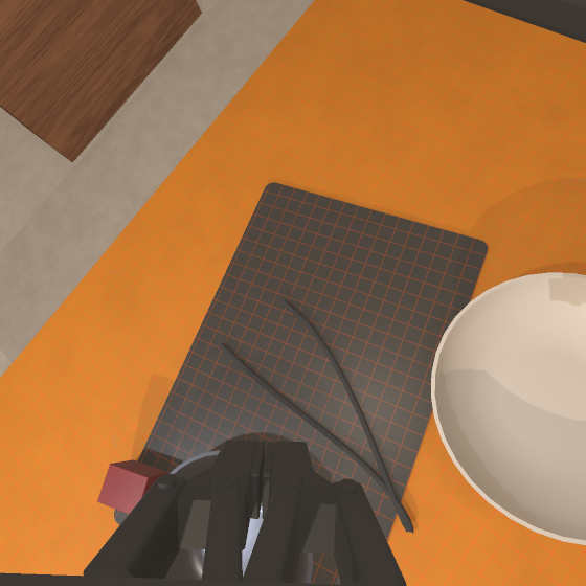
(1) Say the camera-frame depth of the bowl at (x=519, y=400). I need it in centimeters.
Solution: roughly 34.8 centimeters
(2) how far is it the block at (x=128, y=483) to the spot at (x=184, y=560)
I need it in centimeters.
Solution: roughly 8.2 centimeters
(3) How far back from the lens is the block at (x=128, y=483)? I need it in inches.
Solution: roughly 14.4 inches
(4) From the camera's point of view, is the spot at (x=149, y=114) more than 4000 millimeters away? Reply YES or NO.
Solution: NO
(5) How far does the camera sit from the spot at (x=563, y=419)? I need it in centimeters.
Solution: roughly 33.8 centimeters
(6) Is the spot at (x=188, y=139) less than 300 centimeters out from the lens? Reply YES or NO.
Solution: YES
